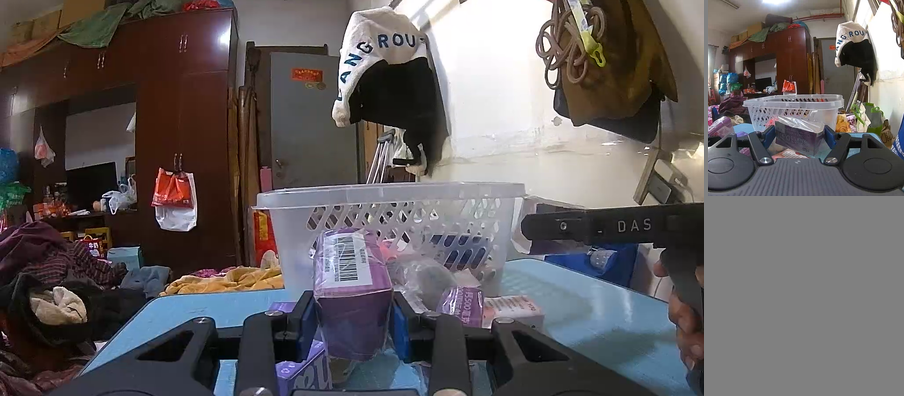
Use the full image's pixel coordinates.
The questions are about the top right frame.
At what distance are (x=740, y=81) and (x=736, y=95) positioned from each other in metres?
0.51

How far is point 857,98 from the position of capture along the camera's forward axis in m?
1.69

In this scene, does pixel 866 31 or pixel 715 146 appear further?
pixel 866 31

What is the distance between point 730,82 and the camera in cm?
268.8

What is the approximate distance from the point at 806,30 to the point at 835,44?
798 mm

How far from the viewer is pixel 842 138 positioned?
85 millimetres

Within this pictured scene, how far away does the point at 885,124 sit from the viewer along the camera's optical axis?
2.545 ft

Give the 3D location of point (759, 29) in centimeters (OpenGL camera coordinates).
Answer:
(-132.4, 202.3, -264.6)

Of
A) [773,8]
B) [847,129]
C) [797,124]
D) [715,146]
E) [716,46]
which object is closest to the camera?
[715,146]

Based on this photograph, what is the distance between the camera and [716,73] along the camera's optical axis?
2.75 meters

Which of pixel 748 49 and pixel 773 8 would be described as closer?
pixel 773 8

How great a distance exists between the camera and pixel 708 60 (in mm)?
2508

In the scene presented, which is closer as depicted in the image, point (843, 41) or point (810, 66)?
point (843, 41)

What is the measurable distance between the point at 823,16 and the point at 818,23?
256 millimetres

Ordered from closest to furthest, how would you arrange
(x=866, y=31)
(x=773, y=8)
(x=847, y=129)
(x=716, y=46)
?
(x=847, y=129) < (x=866, y=31) < (x=773, y=8) < (x=716, y=46)

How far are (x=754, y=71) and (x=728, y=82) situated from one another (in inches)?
36.94

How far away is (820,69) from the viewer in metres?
2.78

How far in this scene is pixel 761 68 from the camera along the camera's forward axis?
3200 mm

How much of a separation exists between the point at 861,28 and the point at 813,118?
1.49 meters

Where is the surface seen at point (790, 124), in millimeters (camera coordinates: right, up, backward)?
(-17, -30, -124)

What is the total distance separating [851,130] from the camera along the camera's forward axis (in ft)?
2.96

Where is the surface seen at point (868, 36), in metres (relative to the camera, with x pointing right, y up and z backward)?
(0.799, 0.779, -1.105)

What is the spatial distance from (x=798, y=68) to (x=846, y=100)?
1.37 m
